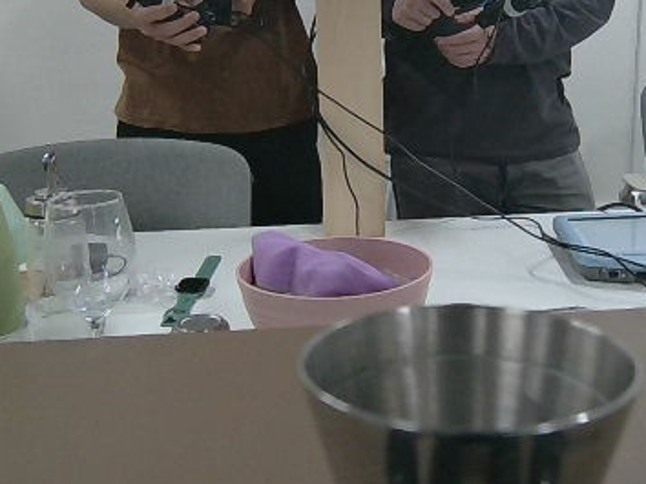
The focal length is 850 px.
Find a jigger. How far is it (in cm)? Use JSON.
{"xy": [495, 446], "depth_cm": 16.0}
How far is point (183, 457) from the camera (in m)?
0.489
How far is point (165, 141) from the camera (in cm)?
137.9
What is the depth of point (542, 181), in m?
1.632
